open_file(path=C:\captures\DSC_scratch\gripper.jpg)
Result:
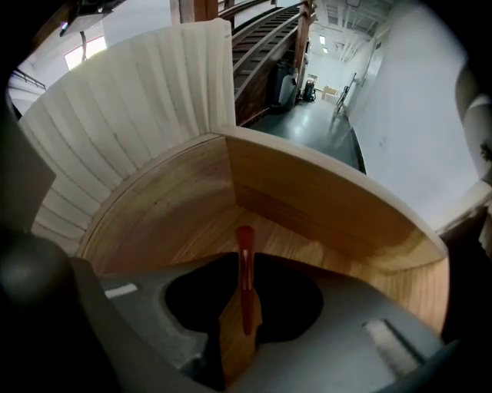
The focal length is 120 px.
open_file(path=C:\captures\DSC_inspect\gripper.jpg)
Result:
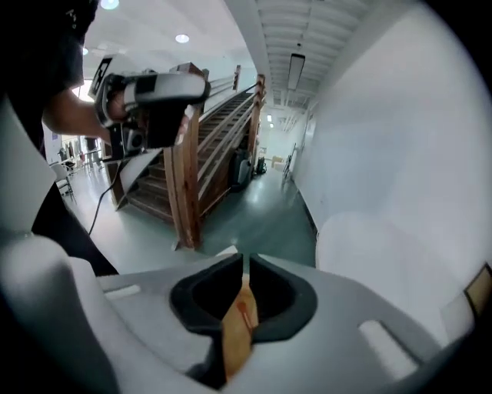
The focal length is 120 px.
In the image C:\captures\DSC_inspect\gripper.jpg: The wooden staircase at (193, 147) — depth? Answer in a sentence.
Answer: The wooden staircase at (193, 147) sits 0.68 m from the camera.
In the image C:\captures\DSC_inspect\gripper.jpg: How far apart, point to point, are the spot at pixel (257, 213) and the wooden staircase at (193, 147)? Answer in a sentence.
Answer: The spot at pixel (257, 213) and the wooden staircase at (193, 147) sit about 1.38 m from each other.
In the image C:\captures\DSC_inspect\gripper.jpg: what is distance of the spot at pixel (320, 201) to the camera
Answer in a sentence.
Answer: Measured from the camera, the spot at pixel (320, 201) is 1.52 m away.
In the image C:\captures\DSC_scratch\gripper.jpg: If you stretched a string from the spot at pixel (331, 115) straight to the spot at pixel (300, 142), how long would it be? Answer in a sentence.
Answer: The distance separating the spot at pixel (331, 115) and the spot at pixel (300, 142) is roughly 2.20 m.
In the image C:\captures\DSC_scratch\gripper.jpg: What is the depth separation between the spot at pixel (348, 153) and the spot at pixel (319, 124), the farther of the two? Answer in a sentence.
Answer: How much farther the spot at pixel (319, 124) is than the spot at pixel (348, 153) from the camera: 0.36 m.
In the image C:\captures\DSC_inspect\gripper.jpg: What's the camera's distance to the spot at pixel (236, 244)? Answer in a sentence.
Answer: The z-distance from the camera to the spot at pixel (236, 244) is 1.26 m.
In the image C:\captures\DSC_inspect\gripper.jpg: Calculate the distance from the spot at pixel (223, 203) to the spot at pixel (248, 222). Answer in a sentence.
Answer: Between the spot at pixel (223, 203) and the spot at pixel (248, 222), the distance is 0.56 m.
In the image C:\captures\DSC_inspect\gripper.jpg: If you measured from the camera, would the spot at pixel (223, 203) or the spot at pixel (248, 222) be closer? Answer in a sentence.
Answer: Depth-wise, of the spot at pixel (223, 203) and the spot at pixel (248, 222), the nearer is the spot at pixel (248, 222).
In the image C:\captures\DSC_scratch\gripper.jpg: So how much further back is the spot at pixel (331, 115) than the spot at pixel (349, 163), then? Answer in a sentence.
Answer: Subtracting the depth of the spot at pixel (349, 163) from that of the spot at pixel (331, 115) gives 0.99 m.
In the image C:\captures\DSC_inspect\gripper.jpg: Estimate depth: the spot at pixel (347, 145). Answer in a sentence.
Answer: In camera coordinates, the spot at pixel (347, 145) has a depth of 1.01 m.
